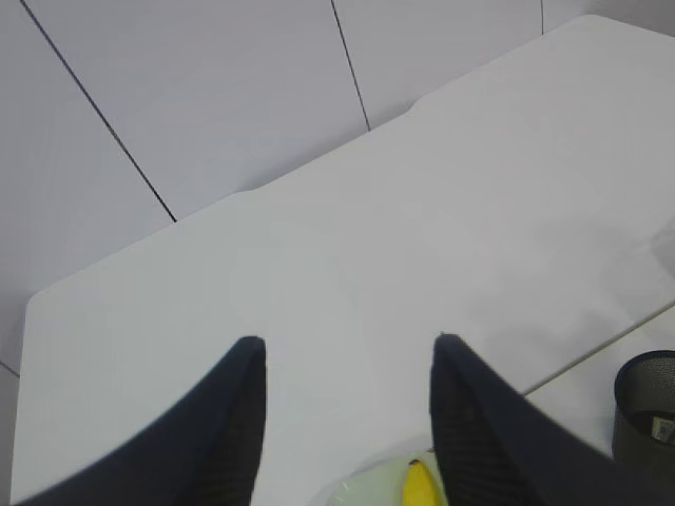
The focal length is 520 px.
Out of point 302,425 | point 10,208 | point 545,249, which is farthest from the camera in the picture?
point 10,208

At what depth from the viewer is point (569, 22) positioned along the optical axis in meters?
1.041

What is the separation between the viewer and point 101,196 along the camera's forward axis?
2.809 feet

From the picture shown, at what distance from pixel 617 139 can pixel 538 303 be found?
1.045 ft

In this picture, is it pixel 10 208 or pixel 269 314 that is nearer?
pixel 269 314

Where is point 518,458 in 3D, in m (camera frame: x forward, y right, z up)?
(0.071, 0.025, -0.030)

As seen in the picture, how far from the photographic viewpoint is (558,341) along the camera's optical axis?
1.847 feet

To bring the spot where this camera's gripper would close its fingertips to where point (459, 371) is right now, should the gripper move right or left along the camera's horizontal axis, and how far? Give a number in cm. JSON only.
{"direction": "right", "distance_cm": 2.0}

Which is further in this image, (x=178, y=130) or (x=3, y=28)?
(x=178, y=130)

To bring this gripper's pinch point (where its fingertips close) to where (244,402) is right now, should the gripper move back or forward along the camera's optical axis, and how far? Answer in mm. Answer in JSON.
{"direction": "back", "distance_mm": 23}

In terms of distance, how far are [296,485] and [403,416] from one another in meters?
0.129

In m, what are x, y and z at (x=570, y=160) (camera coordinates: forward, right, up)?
(0.756, 0.335, 0.108)

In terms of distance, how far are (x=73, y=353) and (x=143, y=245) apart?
0.726 ft

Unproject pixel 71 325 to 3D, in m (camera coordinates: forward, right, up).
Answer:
(0.817, -0.417, -0.140)

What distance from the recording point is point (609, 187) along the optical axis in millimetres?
699

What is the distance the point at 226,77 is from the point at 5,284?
504 millimetres

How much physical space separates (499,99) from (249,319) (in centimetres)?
57.7

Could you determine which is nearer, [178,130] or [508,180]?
[508,180]

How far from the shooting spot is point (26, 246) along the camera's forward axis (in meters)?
0.852

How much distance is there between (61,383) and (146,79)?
0.454 m

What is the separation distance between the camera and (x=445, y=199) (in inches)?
30.49

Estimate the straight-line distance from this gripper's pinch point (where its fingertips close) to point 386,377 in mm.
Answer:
489

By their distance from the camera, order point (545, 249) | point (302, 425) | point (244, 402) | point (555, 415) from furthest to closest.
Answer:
point (545, 249) > point (302, 425) > point (555, 415) > point (244, 402)

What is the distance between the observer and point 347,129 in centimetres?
97.7

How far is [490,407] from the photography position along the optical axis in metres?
0.086

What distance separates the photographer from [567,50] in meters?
0.969

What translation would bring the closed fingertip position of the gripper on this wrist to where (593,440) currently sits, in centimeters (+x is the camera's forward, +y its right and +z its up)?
(36.2, 23.3, -15.7)
